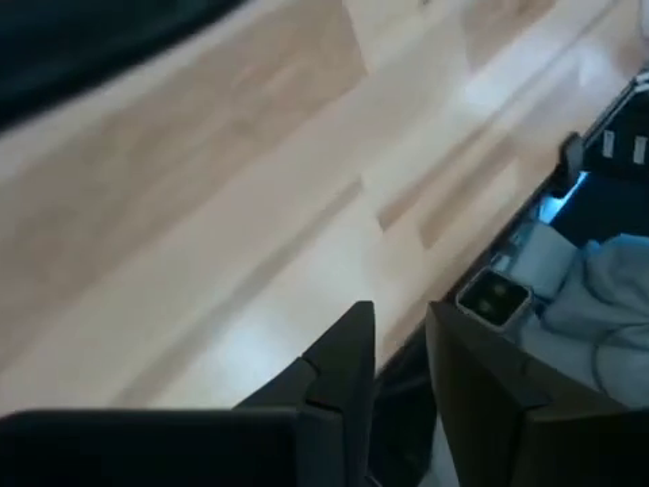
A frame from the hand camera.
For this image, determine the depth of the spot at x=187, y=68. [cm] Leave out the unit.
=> 16.1
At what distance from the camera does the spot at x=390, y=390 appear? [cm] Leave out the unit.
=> 32.1
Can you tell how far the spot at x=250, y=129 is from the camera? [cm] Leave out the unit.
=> 18.4
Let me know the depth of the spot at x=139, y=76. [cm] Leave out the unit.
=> 15.2
